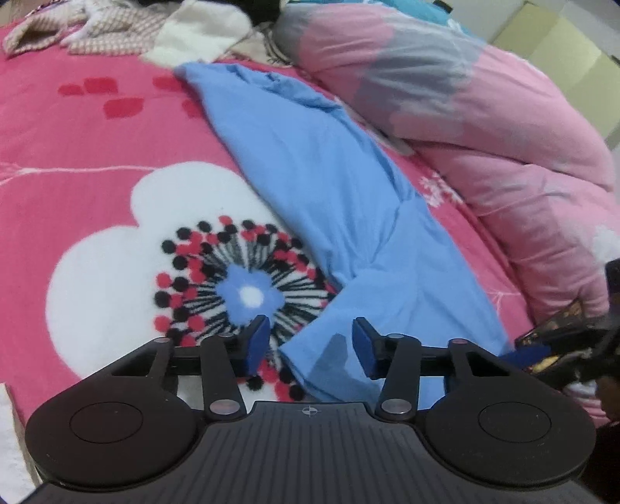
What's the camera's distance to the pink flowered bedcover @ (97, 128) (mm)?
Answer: ~193 millimetres.
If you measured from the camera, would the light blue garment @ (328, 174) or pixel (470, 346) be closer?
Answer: Pixel (470, 346).
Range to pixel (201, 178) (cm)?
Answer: ~22.1 centimetres.
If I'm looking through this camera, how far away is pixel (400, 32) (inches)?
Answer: ~13.9 inches.
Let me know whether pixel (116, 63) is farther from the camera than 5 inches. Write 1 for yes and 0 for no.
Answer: 1
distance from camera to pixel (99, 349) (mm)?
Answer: ~116 millimetres.
